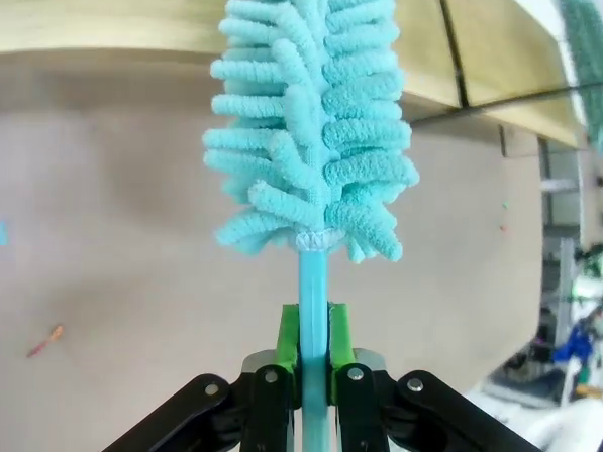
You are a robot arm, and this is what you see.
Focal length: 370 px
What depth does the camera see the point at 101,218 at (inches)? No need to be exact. about 11 inches
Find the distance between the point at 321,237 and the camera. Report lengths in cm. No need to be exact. about 11 centimeters
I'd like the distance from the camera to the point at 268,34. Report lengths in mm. about 104 millimeters
